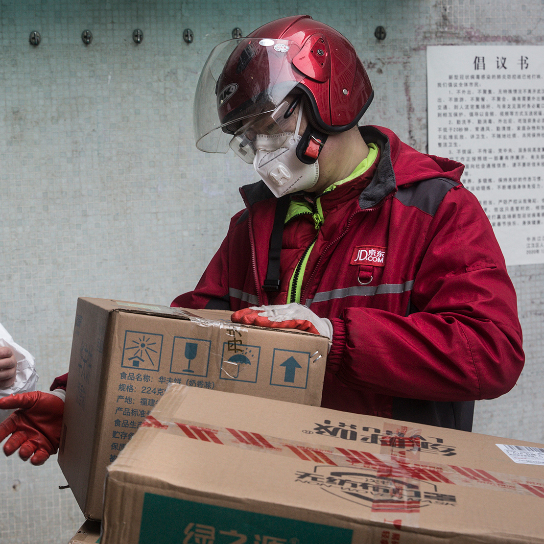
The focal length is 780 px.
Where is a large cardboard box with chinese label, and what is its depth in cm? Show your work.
Pixel: (162, 359)
Edges: (66, 408), (327, 339)
Size in the image = √((327 − 66)² + (408 − 339)²) = 270 px
Real size ≈ 38.7 cm
Distance from the camera = focal length × real size / size in the image = 780 × 38.7 / 270 = 111.8 cm
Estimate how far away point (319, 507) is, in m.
0.824
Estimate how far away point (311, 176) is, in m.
1.441
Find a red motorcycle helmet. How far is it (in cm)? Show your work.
Pixel: (275, 79)
Edges: (195, 106), (359, 61)
Size in the image = √((359 − 195)² + (106 − 61)²) = 170 px
Real size ≈ 30.9 cm
Distance from the camera = focal length × real size / size in the image = 780 × 30.9 / 170 = 141.8 cm
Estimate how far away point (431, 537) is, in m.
0.809
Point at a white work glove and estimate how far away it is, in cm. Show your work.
Pixel: (285, 319)
Edges: (233, 313), (333, 326)
Size in the image = √((333 − 233)² + (326 − 313)²) = 101 px
Real size ≈ 15.6 cm
Distance from the camera = focal length × real size / size in the image = 780 × 15.6 / 101 = 120.5 cm
